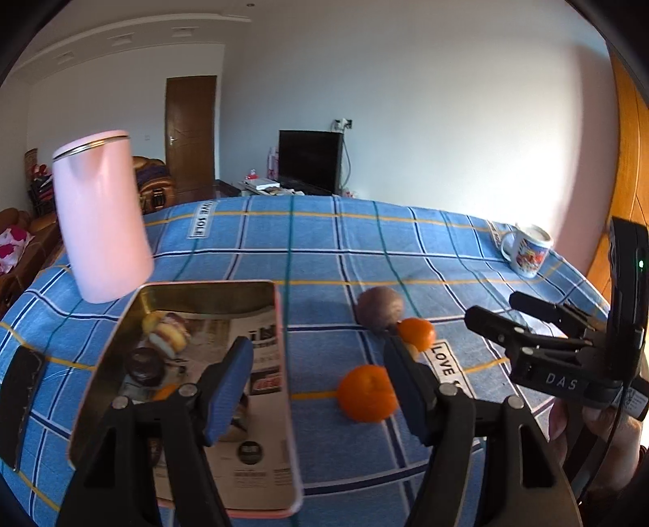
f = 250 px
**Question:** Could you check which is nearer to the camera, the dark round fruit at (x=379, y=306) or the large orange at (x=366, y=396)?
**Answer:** The large orange

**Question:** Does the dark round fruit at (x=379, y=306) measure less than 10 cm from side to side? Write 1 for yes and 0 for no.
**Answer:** 1

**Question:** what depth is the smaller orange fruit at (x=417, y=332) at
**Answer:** About 21.9 cm

